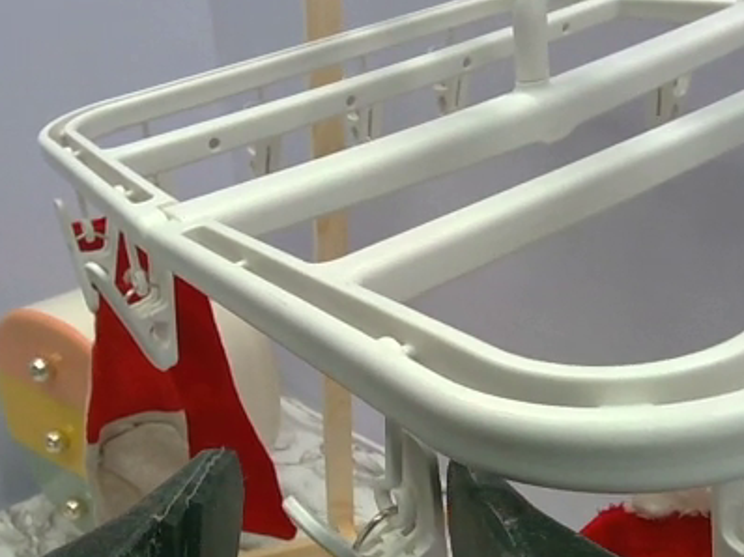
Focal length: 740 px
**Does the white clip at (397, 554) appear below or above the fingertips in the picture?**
Below

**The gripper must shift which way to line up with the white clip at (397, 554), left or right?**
Right

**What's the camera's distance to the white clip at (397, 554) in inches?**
6.4 inches

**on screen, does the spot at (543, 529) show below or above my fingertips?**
Below

